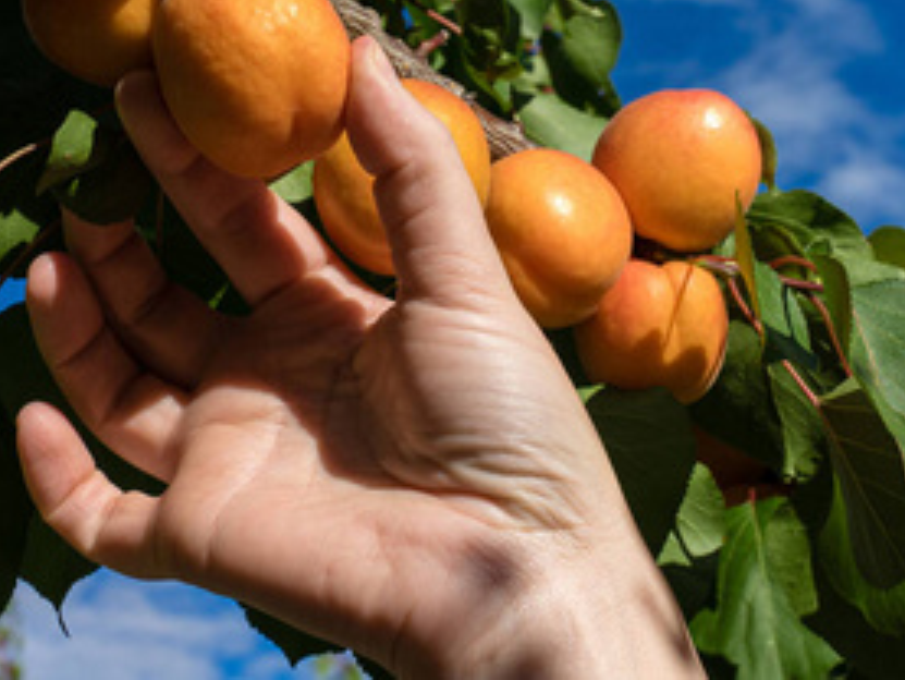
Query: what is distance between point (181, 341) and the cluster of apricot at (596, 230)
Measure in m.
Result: 0.124 metres.
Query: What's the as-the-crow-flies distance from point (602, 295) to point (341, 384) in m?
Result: 0.078 metres.
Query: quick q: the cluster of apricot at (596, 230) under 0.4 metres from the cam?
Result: Nope.
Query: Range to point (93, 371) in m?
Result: 0.501 metres.
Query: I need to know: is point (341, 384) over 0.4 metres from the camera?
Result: Yep.
